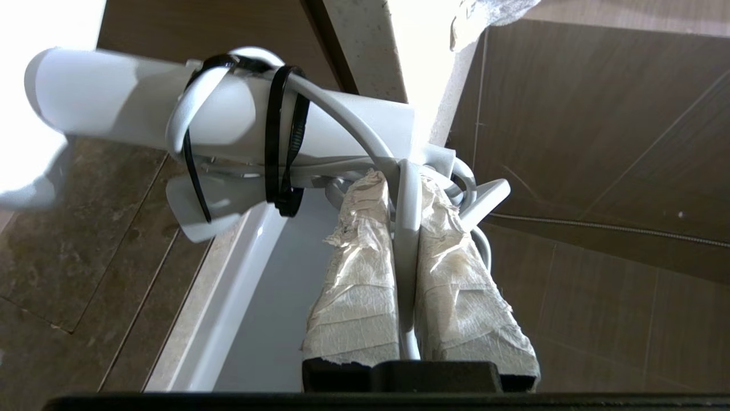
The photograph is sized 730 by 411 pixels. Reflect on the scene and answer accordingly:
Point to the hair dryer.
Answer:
(228, 125)

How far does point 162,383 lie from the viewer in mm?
460

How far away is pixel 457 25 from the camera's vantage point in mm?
319

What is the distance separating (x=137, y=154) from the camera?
56.5 centimetres

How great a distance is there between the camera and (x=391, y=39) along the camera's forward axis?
212mm
